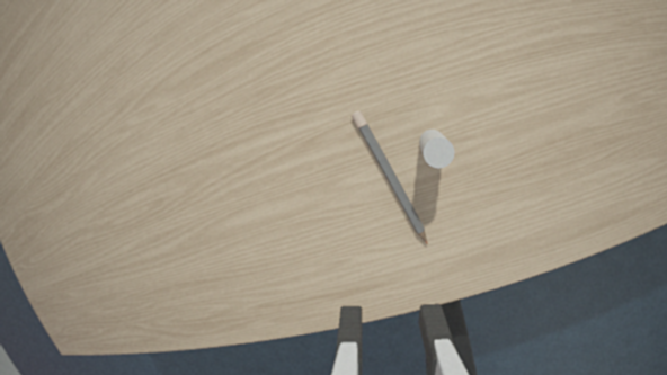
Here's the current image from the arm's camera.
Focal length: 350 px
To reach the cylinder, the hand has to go right.
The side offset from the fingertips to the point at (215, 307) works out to 7.6 in to the left.
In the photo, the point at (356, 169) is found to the left of the gripper.
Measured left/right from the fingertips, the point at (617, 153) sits 9.7 in to the right.
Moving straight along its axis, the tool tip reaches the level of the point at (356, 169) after 8.0 in.
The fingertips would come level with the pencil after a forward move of 7.5 in.
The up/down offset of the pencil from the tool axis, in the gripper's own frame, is 0.5 in up.
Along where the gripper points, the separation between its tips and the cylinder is 5.3 in.
